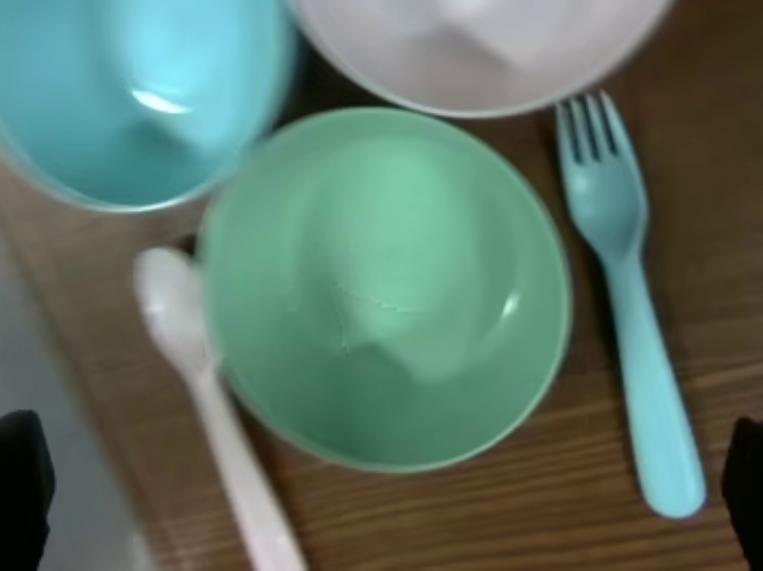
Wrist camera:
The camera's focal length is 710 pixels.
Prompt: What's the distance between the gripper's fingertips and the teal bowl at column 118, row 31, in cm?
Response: 23.4cm

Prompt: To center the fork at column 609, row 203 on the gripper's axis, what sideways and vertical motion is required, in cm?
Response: Right: 6.9cm; down: 3.5cm

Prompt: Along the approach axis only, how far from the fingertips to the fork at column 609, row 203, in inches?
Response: 5.9in

